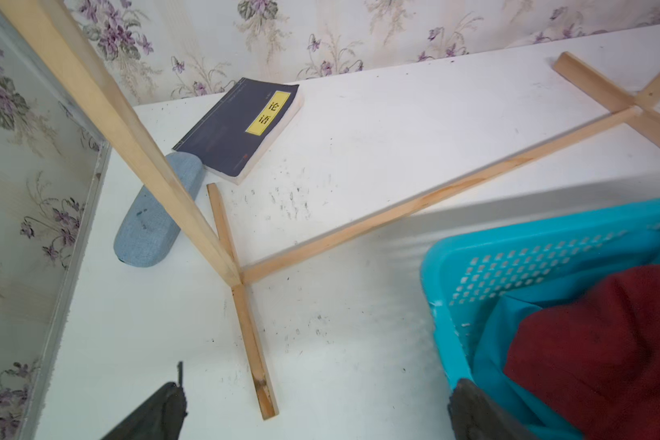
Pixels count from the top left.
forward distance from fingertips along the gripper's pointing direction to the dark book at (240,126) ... 39.4 centimeters
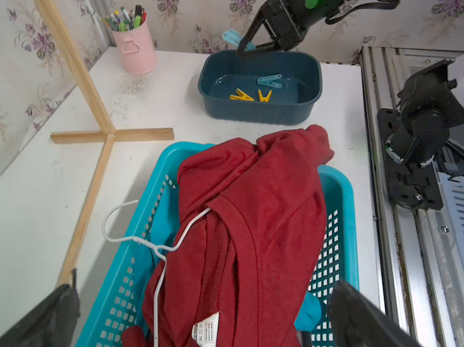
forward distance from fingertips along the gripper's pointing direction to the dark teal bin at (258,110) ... 42.5 centimeters
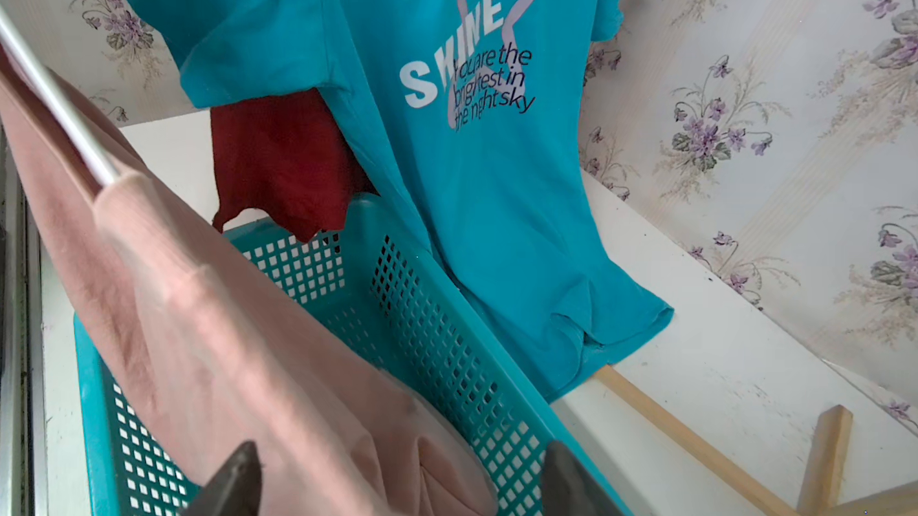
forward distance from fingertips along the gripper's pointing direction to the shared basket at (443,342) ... 22.2 centimeters
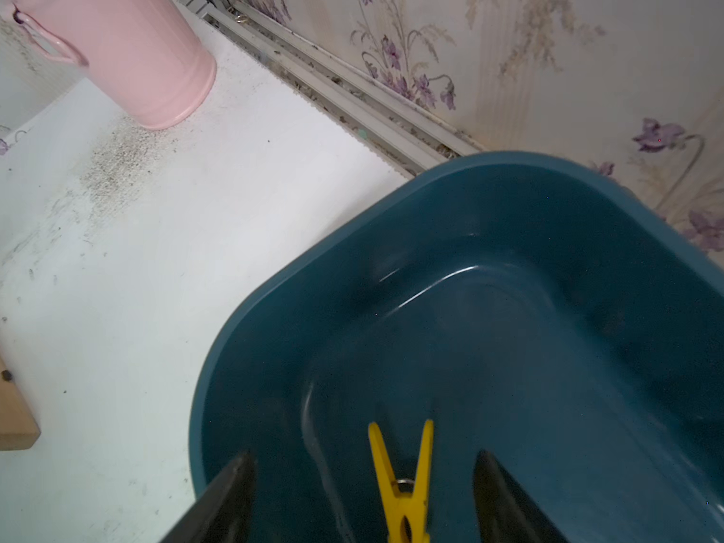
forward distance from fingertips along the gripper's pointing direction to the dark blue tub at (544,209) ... 6.4 centimeters
